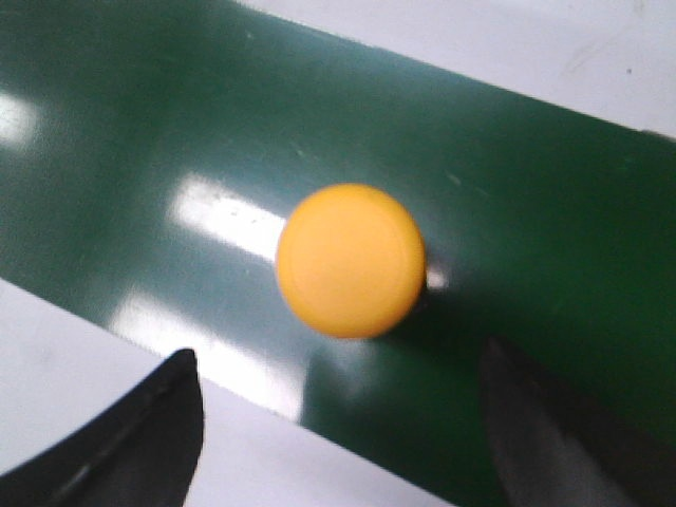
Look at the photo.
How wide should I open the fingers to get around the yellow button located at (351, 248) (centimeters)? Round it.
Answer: Close to 3 centimeters.
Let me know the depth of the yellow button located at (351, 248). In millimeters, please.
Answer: About 120 millimeters.
